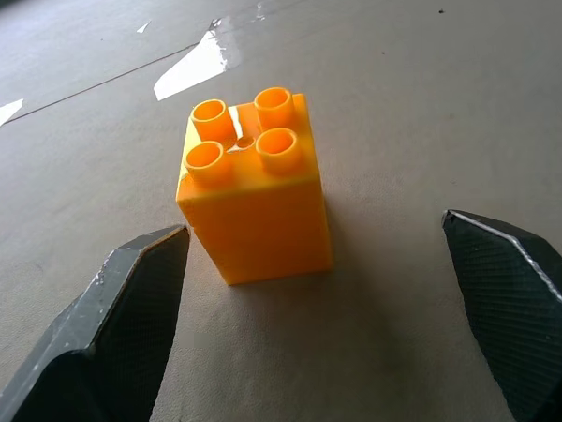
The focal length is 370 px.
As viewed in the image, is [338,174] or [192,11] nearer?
[338,174]

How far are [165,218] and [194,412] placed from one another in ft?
0.216

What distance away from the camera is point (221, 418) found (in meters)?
0.086

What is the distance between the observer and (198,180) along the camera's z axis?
0.262 ft

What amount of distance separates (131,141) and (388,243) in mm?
123

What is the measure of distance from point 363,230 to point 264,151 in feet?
0.148

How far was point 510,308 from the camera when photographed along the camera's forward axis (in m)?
0.070

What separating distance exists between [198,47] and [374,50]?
10.3cm

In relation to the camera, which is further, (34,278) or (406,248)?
(34,278)

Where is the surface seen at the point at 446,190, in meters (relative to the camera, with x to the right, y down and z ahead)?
(0.051, -0.006, 0.113)

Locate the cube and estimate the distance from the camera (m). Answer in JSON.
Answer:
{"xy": [255, 188], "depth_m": 0.080}

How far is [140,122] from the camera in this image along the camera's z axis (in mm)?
176

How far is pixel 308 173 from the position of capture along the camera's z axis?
7.9 centimetres

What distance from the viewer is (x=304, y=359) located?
9.1 cm

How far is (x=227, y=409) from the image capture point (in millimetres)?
87

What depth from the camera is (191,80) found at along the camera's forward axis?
0.191m

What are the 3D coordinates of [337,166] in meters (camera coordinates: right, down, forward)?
(0.020, -0.015, 0.129)

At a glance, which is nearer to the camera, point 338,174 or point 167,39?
point 338,174
